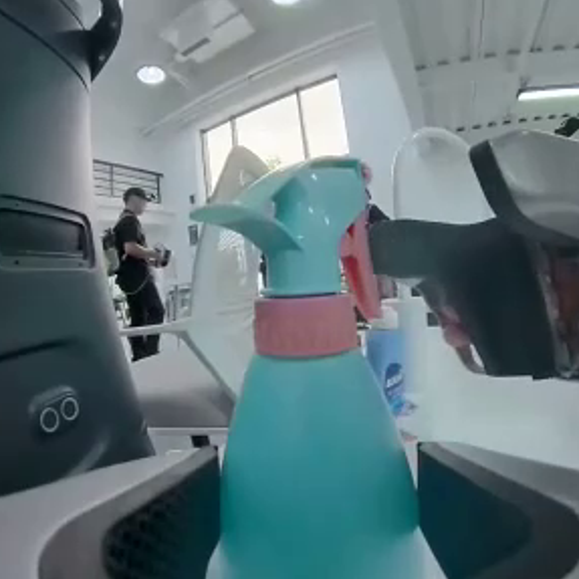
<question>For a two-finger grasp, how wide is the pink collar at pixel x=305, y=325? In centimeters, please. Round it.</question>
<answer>roughly 2 cm</answer>
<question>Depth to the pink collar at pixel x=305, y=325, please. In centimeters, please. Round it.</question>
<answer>roughly 10 cm</answer>
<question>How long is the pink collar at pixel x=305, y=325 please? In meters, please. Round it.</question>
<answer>roughly 0.03 m</answer>
